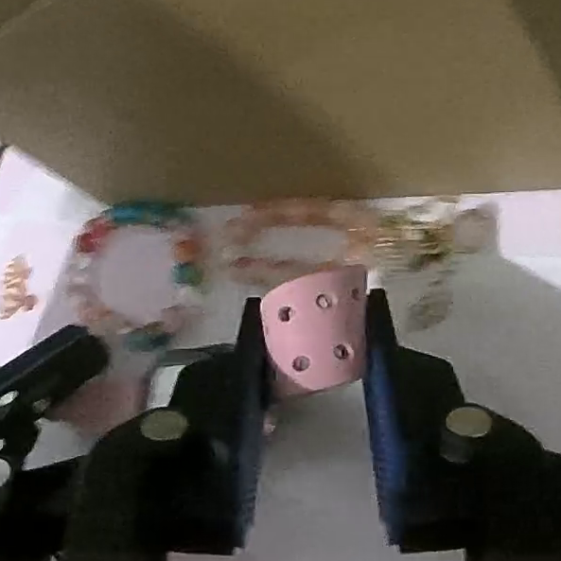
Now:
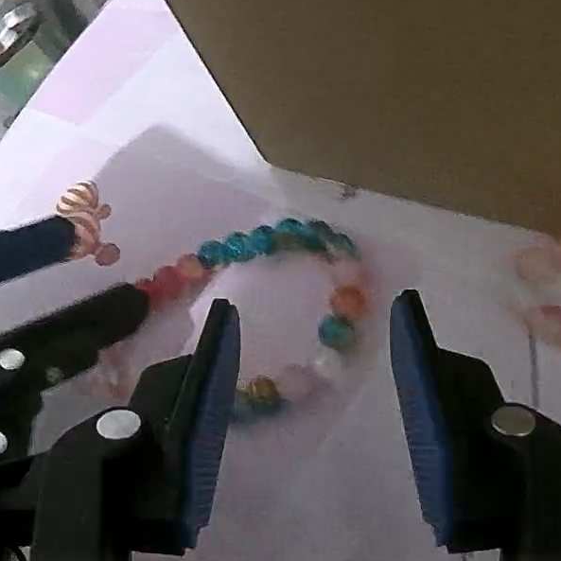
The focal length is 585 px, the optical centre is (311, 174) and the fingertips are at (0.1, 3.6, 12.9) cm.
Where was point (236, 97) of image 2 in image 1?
[67, 175]
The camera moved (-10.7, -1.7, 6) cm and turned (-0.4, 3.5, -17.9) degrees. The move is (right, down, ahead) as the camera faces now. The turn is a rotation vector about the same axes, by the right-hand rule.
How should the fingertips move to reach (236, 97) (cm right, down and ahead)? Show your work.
Same point in image 1: (67, 175)
Lens distortion: too large to triangulate
Depth: about 19.6 cm
Right of the camera = (x - centre x) * depth / focal length = (236 - 311) * 19.6 / 585 = -2.5 cm
Down from the camera = (y - centre y) * depth / focal length = (97 - 174) * 19.6 / 585 = -2.6 cm
Offset = (right, down, depth) - fingertips = (-2.5, -2.6, 19.6) - (0.1, 3.6, 12.9) = (-2.6, -6.2, 6.7) cm
Would the fingertips close on that exact spot? no
